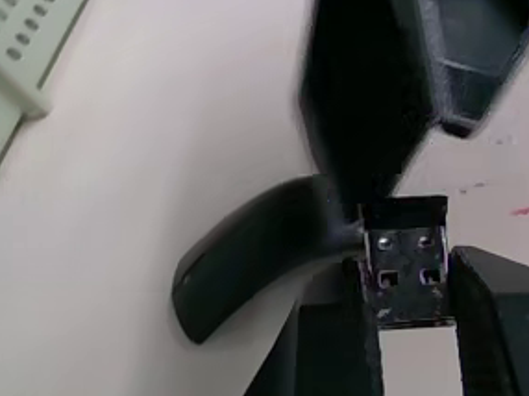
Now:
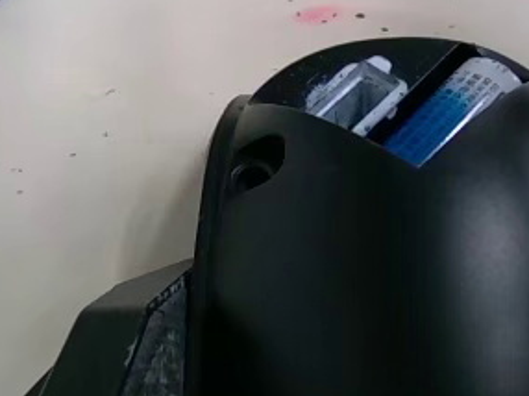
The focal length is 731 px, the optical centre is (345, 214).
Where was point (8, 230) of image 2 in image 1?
[435, 356]
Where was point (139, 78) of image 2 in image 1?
hidden
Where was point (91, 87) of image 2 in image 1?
hidden
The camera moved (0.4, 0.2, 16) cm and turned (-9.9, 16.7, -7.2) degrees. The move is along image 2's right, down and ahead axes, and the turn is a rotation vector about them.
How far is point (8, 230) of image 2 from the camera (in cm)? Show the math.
Same point in image 1: (435, 356)
Lens distortion: small
Without the rotation = (435, 356) rotated by (9.9, -16.7, 7.2) degrees = (210, 225)
Shift in x = 210 - 8 = 202 px
Pixels from centre = 210 - 345 = -135 px
Depth = (focal length * move right - pixels from centre * move ahead) / shift = (731 * 0.4 - (-135) * 16) / 202 = (292.4 - (-2160)) / 202 = 2452.4 / 202 = 12.1 cm
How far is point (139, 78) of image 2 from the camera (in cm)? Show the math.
Same point in image 1: hidden, so can't triangulate
Depth by eye: about 13.8 cm
